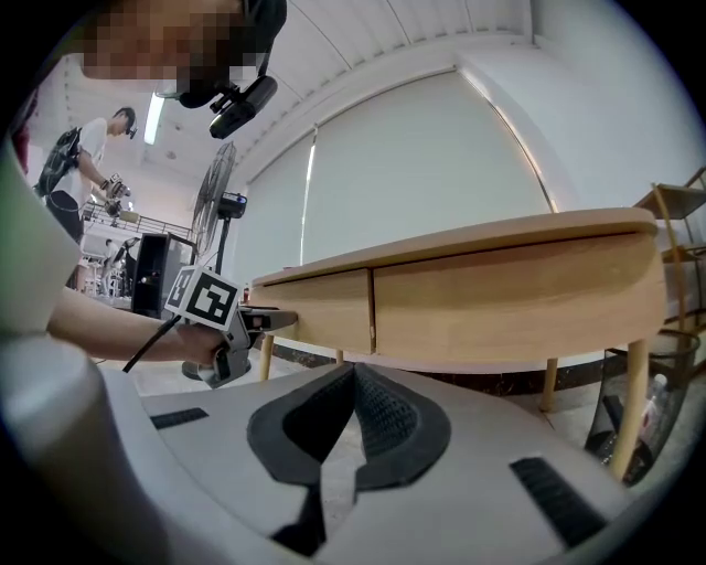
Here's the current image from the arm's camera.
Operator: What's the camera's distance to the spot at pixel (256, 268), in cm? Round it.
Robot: About 182 centimetres.
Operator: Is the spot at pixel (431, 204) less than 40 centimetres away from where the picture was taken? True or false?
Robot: False.
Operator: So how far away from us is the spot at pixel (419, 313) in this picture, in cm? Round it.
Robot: About 19 centimetres.
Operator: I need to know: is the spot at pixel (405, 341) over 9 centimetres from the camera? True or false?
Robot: True.
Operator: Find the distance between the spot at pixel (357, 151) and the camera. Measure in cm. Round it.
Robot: About 124 centimetres.
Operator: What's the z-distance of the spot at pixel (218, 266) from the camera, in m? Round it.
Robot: About 0.85 metres.
